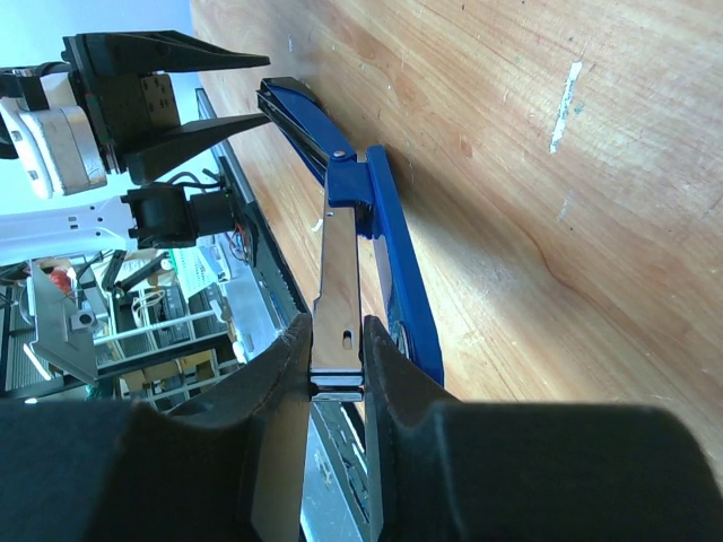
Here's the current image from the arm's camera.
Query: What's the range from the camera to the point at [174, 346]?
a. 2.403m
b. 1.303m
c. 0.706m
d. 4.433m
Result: d
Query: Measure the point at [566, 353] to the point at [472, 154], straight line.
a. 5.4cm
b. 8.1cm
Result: b
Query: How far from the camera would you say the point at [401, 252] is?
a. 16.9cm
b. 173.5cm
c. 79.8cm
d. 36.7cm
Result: a
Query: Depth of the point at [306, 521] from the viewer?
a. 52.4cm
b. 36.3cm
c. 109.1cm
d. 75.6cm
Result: d
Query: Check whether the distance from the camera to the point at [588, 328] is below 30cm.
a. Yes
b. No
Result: a
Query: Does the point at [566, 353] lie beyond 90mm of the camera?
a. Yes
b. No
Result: a
